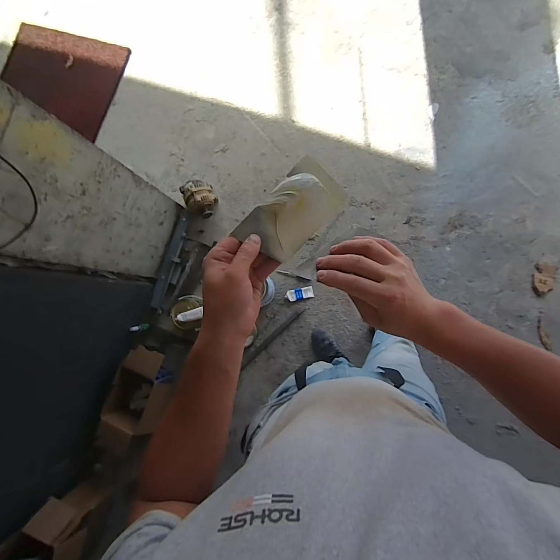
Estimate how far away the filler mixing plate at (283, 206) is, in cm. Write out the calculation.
Edge pixels: (332, 177), (260, 252)
Physical size ≈ 12.8 cm
Size in pixels = √((332 - 260)² + (252 - 177)²) = 104 px
Focal length ≈ 320 px
Distance from the camera = focal length × physical size / size in pixels = 320 × 12.8 / 104 = 39.4 cm
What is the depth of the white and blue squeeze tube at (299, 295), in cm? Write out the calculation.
Edge pixels: (285, 297), (313, 291)
Physical size ≈ 14.3 cm
Size in pixels = √((313 - 285)² + (297 - 291)²) = 29 px
Distance from the camera = focal length × physical size / size in pixels = 320 × 14.3 / 29 = 157.8 cm
